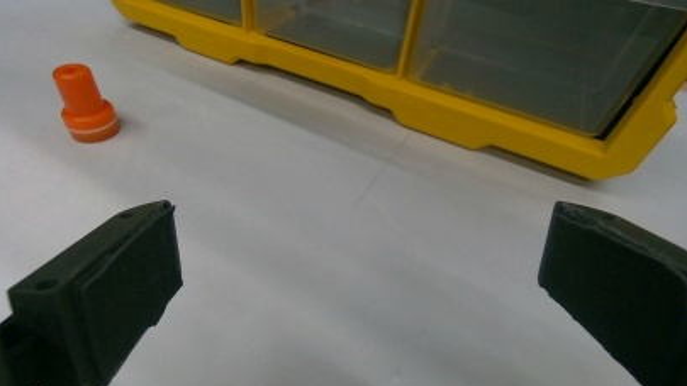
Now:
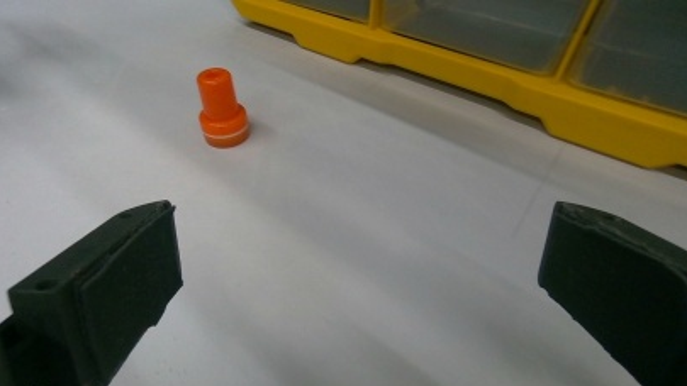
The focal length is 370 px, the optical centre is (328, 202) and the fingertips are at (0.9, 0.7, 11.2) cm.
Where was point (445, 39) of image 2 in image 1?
[312, 42]
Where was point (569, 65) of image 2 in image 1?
[406, 63]
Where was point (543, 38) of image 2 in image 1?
[394, 41]
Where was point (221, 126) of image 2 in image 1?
[84, 120]
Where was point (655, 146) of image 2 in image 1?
[476, 131]
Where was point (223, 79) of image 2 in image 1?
[83, 74]
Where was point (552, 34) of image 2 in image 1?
[400, 38]
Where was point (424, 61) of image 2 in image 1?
[294, 61]
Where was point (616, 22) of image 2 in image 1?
[452, 30]
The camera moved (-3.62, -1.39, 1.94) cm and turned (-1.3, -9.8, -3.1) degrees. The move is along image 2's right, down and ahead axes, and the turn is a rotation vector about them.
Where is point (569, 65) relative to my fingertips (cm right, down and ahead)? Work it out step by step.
Match in image 1: (406, 63)
Lens distortion: small
Without the rotation = (406, 63) rotated by (1.3, 9.8, 3.1) degrees = (485, 52)
Parallax in x = 485 - 569 = -84 px
Pixels from centre = 485 - 328 = 157 px
Depth = (focal length * move right - pixels from centre * move ahead) / parallax = (370 * (-3.62) - 157 * 1.94) / (-84) = (-1339.4 - 304.58) / (-84) = -1643.98 / (-84) = 19.6 cm
Right of the camera ~ 12.9 cm
Down from the camera ~ -7.4 cm
Offset = (right, down, depth) - fingertips = (12.9, -7.4, 19.6) - (0.9, 0.7, 11.2) = (12.0, -8.1, 8.4) cm
If I closed now, would that point be between the fingertips? no
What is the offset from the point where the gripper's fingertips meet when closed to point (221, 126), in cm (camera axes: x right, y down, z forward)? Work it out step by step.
Match in image 1: (84, 120)
Lens distortion: small
Without the rotation = (84, 120) rotated by (1.3, 9.8, 3.1) degrees = (170, 108)
Parallax in x = 170 - 221 = -51 px
Pixels from centre = 170 - 328 = -158 px
Depth = (focal length * move right - pixels from centre * move ahead) / parallax = (370 * (-3.62) - (-158) * 1.94) / (-51) = (-1339.4 - (-306.52)) / (-51) = -1032.88 / (-51) = 20.3 cm
Right of the camera = (x - centre x) * depth / focal length = (221 - 328) * 20.3 / 370 = -5.9 cm
Down from the camera = (y - centre y) * depth / focal length = (126 - 202) * 20.3 / 370 = -4.2 cm
Offset = (right, down, depth) - fingertips = (-5.9, -4.2, 20.3) - (0.9, 0.7, 11.2) = (-6.8, -4.9, 9.1) cm
If I closed now, would that point be between the fingertips? no
